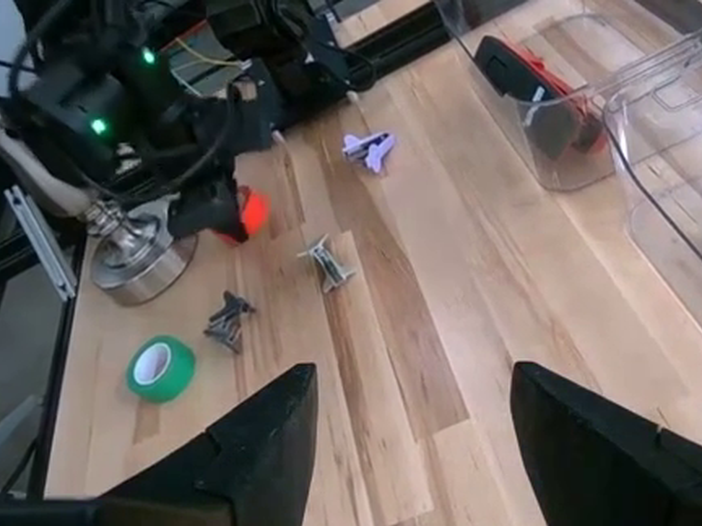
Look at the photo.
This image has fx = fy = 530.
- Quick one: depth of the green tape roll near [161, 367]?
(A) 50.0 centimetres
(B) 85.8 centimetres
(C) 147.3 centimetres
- (A)
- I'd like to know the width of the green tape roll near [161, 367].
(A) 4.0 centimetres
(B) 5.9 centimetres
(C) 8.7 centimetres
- (B)
